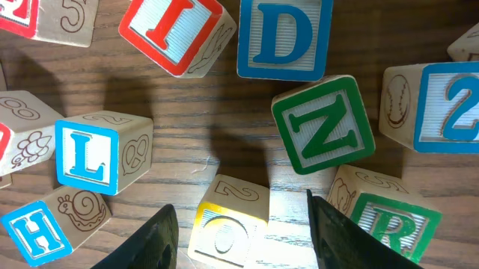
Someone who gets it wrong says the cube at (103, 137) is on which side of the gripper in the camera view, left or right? right
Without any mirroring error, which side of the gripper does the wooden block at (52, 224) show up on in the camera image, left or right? left
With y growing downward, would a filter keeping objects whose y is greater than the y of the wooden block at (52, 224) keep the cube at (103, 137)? no
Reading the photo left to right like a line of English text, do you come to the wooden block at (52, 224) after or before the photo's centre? before
